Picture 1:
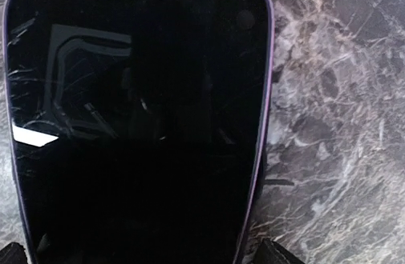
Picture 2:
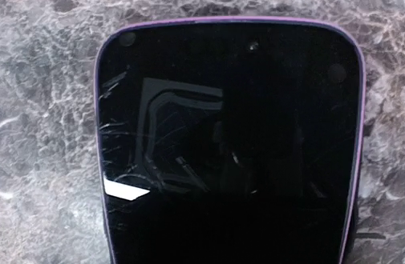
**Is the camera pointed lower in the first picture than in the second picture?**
yes

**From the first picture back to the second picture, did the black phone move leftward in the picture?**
no

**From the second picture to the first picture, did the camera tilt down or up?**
down

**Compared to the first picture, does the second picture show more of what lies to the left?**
yes

